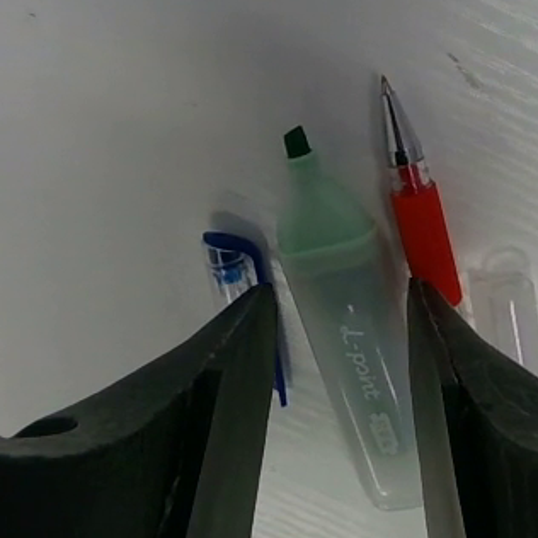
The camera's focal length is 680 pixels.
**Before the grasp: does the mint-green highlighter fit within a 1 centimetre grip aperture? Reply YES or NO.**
NO

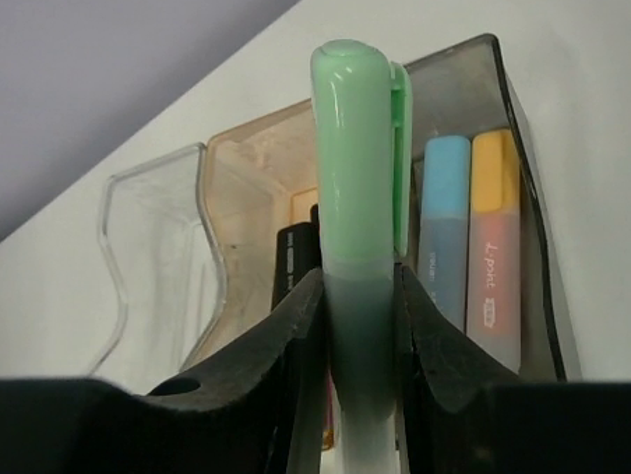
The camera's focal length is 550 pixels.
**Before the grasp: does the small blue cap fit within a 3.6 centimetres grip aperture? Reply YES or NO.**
YES

